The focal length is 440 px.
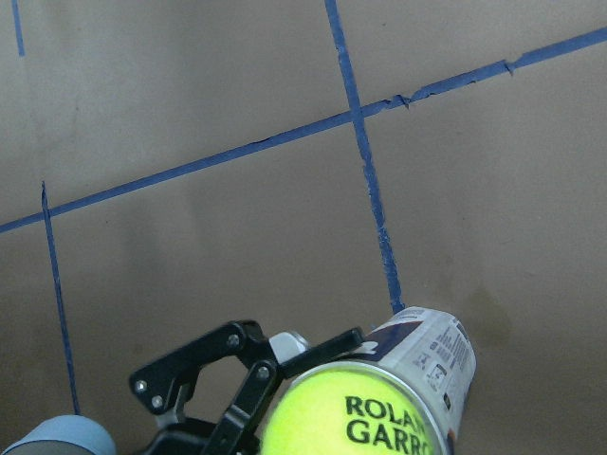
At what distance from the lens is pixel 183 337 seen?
46.1cm

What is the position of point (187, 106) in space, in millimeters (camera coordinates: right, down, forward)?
(-122, -125, 457)

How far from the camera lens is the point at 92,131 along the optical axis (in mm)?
503

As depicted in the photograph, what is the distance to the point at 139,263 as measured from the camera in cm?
48.1

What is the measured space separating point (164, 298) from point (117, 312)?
0.07 meters

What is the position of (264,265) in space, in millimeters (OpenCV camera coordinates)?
(-39, 39, 427)

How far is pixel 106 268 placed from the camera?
19.58 inches

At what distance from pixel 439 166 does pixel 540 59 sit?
0.11m

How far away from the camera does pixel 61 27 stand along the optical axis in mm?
521

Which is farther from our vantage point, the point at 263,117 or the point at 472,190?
the point at 263,117

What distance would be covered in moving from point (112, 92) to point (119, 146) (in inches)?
2.44

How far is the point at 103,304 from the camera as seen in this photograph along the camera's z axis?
49.9 cm

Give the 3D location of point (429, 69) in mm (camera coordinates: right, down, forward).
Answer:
(105, -132, 370)

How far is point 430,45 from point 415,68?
0.02 metres

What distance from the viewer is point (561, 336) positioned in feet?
1.10

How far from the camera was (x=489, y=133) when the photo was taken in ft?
1.16

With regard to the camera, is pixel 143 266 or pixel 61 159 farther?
pixel 61 159

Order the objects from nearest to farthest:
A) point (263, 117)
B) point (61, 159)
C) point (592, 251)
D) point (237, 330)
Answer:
point (237, 330) → point (592, 251) → point (263, 117) → point (61, 159)

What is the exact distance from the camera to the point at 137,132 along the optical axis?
1.575ft

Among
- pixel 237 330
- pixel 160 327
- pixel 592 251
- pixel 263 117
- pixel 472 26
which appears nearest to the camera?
pixel 237 330

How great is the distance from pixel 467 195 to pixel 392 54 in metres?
0.14

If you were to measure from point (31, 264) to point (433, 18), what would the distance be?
526mm

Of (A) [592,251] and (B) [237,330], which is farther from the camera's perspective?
(A) [592,251]
